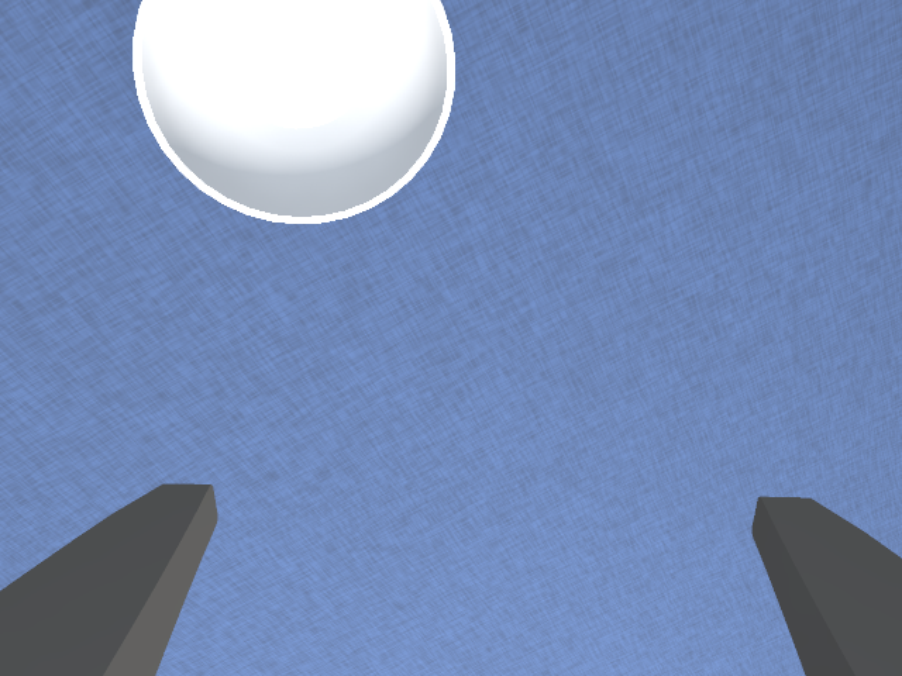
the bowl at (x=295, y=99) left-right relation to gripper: left
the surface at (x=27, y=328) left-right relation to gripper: left
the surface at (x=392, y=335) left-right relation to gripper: left
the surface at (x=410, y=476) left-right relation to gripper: left
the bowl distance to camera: 34.5 cm
